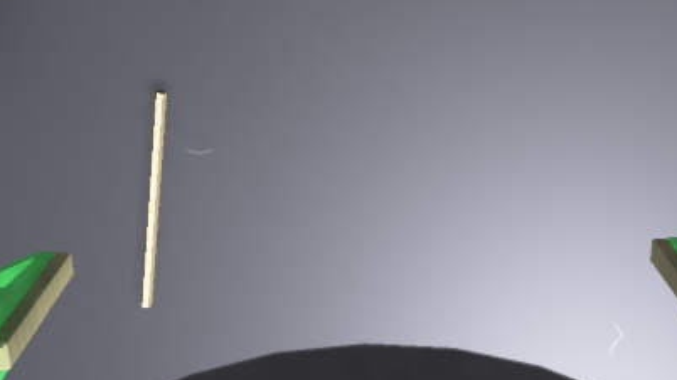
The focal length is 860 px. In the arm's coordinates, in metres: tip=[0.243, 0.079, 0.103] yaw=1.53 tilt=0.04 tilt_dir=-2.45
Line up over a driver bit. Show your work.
Driver bit: at (154, 197)
Going straight down, the gripper lands at: (371, 96)
Error right in the image ≈ -0.062 m
Error up in the image ≈ -0.028 m
Image right, in the arm's axes = (cos(yaw), sin(yaw)) = (cos(1.53), sin(1.53)) = (0.041, 0.999)
Image up, in the arm's axes = (-sin(yaw), cos(yaw)) = (-0.999, 0.041)
Move = error right × image right + error up × image up = -0.062 × (0.041, 0.999) + (-0.028) × (-0.999, 0.041) = (0.025, -0.063) m
Goal = tip + move = (0.243, 0.079) + (0.025, -0.063) = (0.268, 0.016) m
Length of the move = √(0.025² + (-0.063)²) = 0.068 m
Already lined up (within 0.02 m)? 0.068 ≥ 0.02, so no
